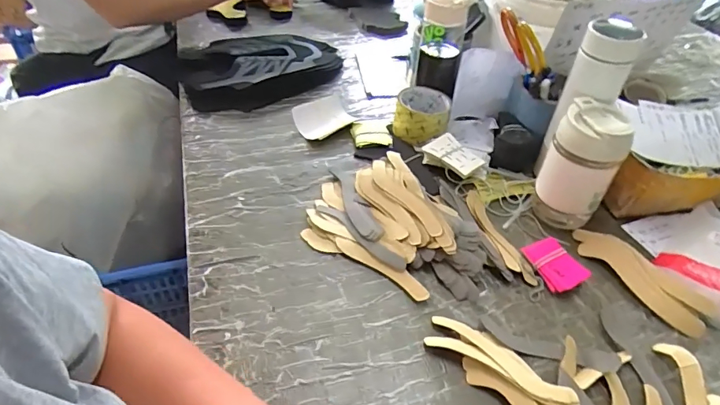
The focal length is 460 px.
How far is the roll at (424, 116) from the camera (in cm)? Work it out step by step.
Edge pixels: (420, 86), (420, 145)
Actual size ≈ 9.8 cm
Size in pixels = 145 - 86 = 59 px
Distance = focal length · actual size / size in pixels = 460 · 9.8 / 59 = 76.4 cm
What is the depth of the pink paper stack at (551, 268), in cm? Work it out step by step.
Edge pixels: (538, 240), (574, 287)
Actual size ≈ 7.3 cm
Size in pixels = √((574 - 538)² + (287 - 240)²) = 59 px
Distance = focal length · actual size / size in pixels = 460 · 7.3 / 59 = 56.9 cm
